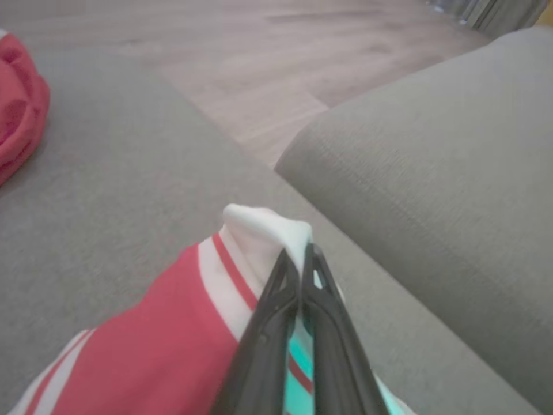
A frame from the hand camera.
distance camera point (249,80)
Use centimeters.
~110 cm

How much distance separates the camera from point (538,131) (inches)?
~18 in

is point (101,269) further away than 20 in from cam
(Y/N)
N

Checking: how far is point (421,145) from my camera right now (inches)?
~14 in

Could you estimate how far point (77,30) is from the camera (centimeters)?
~110 cm

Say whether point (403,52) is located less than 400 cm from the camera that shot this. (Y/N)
Y

